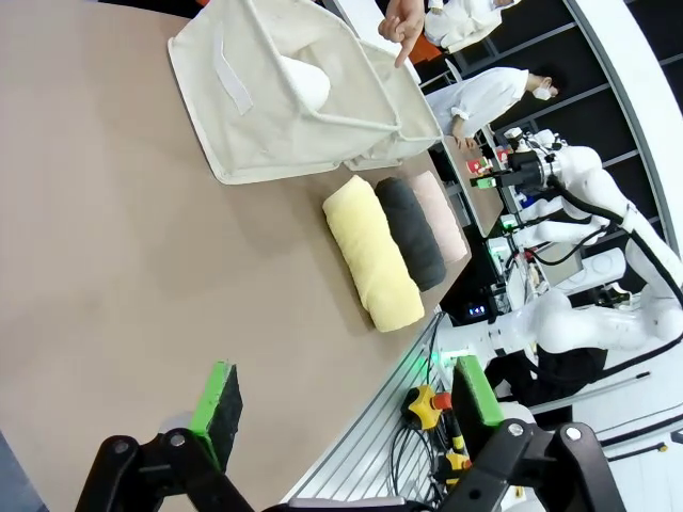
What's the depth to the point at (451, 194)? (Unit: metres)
~1.990 metres
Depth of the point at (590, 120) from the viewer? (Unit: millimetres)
~3215 millimetres
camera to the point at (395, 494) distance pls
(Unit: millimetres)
~696 millimetres
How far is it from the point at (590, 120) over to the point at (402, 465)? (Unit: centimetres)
~395.5 centimetres
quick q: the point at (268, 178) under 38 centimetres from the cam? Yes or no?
No
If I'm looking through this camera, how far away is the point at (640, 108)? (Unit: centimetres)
~281.7 centimetres
